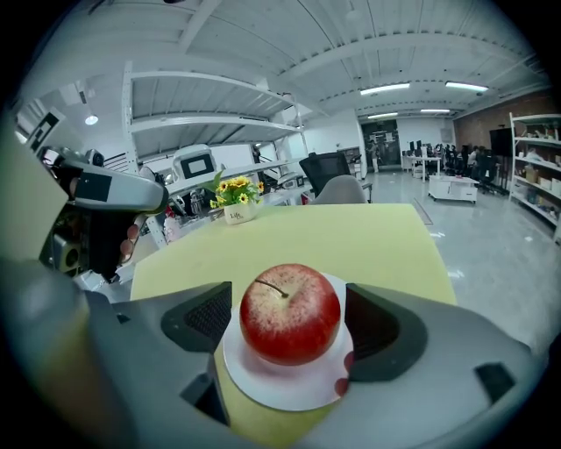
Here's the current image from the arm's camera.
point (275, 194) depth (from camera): 1769 millimeters.
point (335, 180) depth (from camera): 903 millimeters.
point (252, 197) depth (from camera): 470 millimeters.
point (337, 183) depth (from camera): 883 millimeters.
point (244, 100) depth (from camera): 1208 millimeters.
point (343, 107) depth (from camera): 3716 millimeters.
